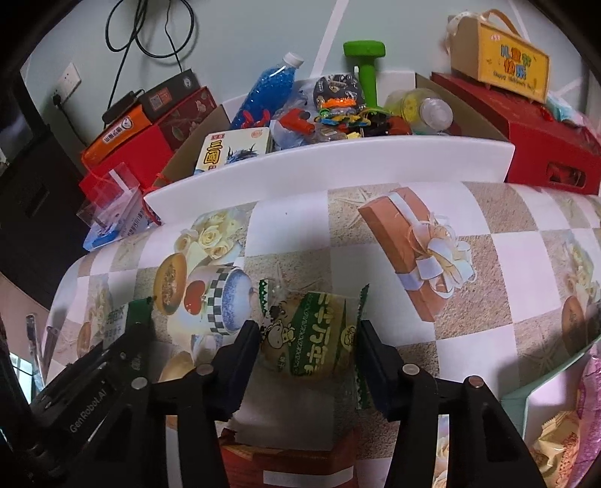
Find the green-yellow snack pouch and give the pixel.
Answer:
[314,334]

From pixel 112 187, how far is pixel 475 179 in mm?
553

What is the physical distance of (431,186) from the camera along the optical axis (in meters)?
0.159

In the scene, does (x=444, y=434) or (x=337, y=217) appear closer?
(x=444, y=434)

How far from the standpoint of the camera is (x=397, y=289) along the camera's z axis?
12.8 centimetres

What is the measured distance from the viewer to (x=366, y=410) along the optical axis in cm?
10.2

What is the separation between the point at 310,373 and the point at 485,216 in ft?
0.537

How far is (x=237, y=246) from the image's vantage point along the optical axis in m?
0.164

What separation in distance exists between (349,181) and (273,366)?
15.3 centimetres

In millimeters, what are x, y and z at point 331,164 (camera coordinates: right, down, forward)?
(22, -82, 176)

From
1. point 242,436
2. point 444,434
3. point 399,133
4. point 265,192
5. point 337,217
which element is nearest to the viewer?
point 444,434

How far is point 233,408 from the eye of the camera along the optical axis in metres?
0.068

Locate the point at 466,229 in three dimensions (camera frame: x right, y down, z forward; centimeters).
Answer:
(11.5, -2.5, 13.3)

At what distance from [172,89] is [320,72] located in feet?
0.903

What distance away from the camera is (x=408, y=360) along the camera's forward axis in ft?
0.360

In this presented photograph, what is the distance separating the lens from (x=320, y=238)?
153 mm

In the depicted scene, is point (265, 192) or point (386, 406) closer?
point (386, 406)

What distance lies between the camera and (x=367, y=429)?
96 millimetres
